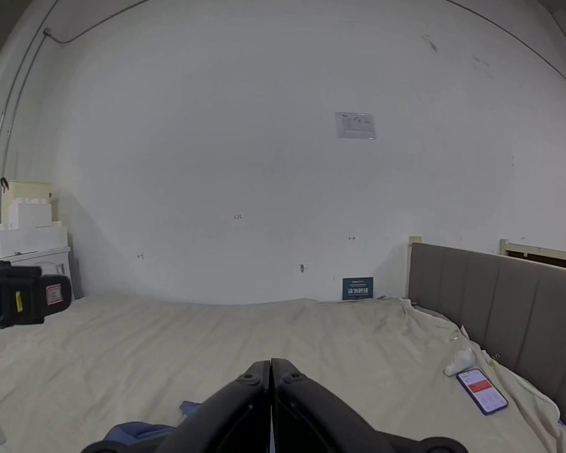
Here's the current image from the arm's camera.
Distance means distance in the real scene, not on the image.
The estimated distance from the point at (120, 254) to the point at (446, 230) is 2.04 meters.
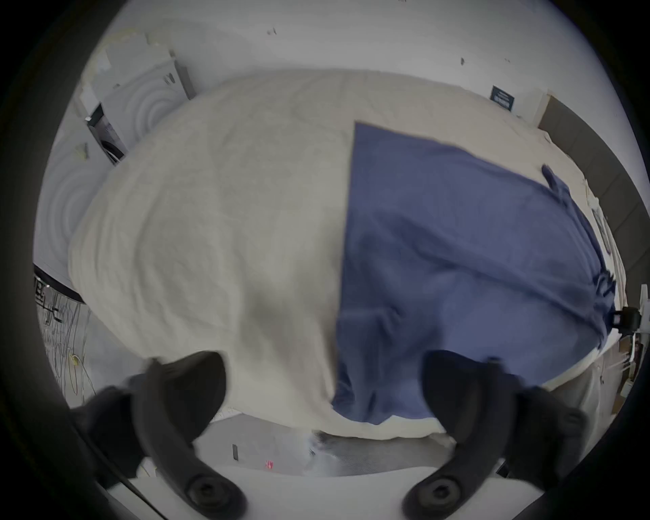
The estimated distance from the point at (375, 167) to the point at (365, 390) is 0.24 meters.
